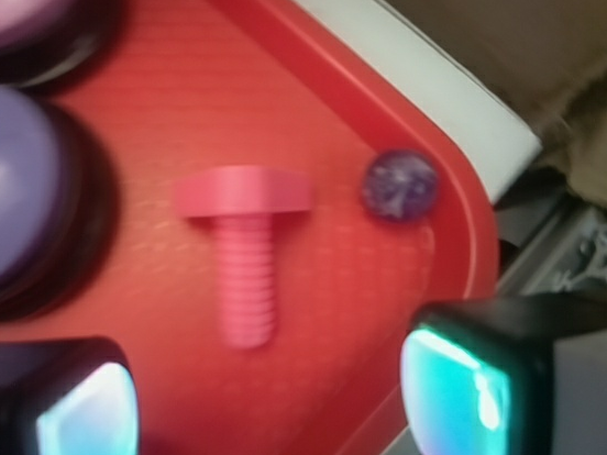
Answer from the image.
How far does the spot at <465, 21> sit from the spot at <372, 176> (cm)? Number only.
9.7
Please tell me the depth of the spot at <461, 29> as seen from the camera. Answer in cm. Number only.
16.6
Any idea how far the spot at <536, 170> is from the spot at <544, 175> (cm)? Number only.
0.4
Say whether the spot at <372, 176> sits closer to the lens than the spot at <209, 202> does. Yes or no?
No.
